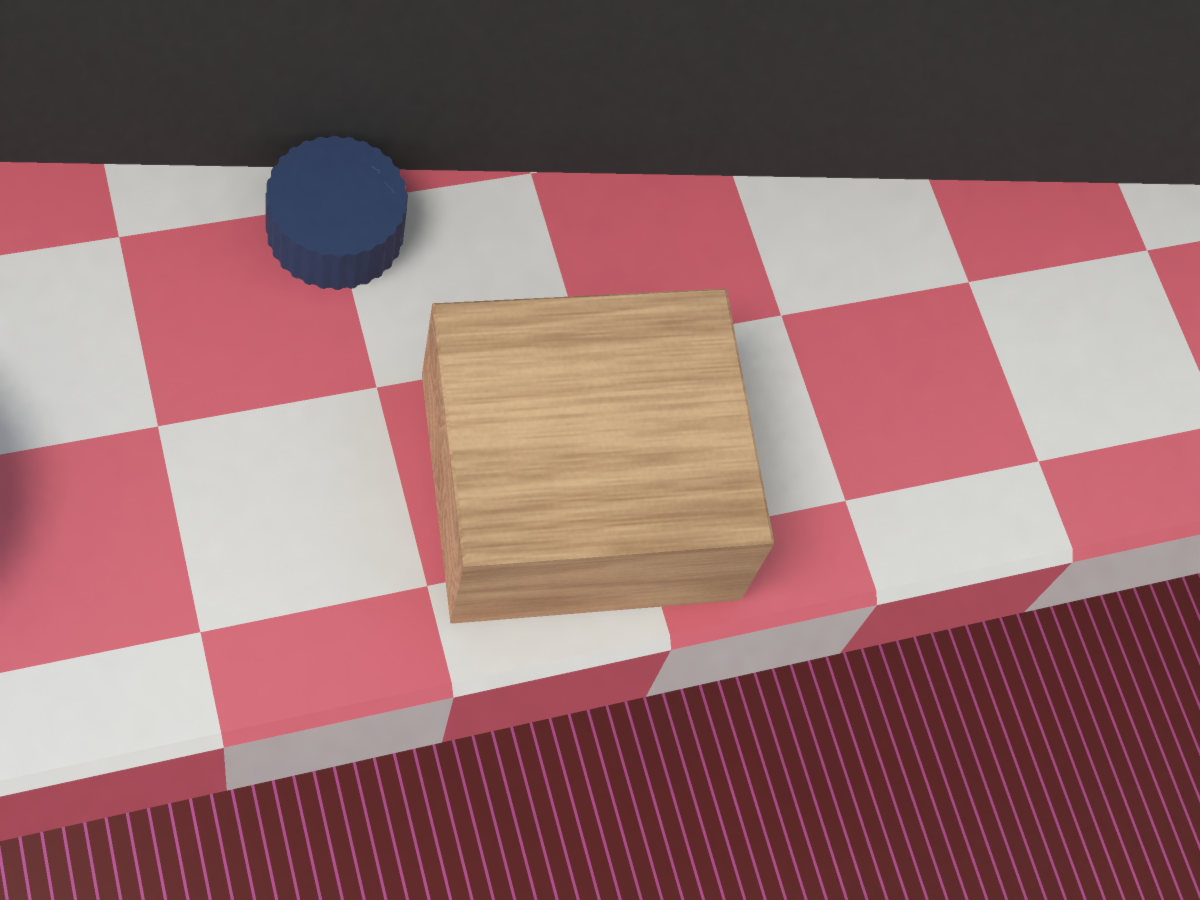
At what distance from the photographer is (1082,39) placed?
35.4 cm

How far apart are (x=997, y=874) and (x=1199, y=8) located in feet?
3.052

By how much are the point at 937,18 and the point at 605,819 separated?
0.891 meters

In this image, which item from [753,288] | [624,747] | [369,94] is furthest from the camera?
[624,747]

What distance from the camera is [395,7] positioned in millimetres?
332

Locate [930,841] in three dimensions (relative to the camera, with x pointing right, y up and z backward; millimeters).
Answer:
(200, -237, -1209)

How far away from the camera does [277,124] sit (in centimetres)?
36.0

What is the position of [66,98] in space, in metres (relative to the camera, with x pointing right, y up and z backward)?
(-0.093, 0.061, -0.348)

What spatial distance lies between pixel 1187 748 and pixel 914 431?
96.3 centimetres

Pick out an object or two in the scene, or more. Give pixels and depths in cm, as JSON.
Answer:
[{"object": "cap", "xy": [335, 212], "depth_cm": 35.6}]

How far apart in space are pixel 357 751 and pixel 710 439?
84 mm

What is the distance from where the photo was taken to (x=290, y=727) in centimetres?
32.9

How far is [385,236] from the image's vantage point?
0.355 m

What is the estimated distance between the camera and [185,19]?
330mm

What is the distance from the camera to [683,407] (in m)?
0.333

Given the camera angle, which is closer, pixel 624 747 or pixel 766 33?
pixel 766 33

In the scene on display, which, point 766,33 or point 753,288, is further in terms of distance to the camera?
point 753,288

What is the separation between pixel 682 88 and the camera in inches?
14.12
